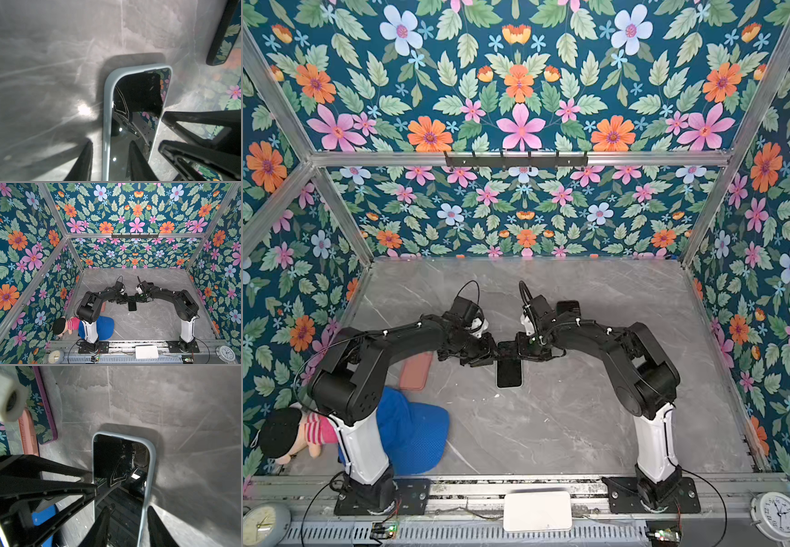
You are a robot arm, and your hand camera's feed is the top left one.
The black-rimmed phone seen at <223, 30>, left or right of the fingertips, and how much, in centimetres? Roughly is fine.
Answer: Best guess: 16 centimetres to the right.
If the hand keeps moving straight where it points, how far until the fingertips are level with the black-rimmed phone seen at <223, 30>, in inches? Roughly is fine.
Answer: About 4 inches along the axis.
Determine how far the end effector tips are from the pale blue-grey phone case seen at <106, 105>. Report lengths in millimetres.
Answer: Around 39 millimetres to the pale blue-grey phone case seen at <106, 105>.
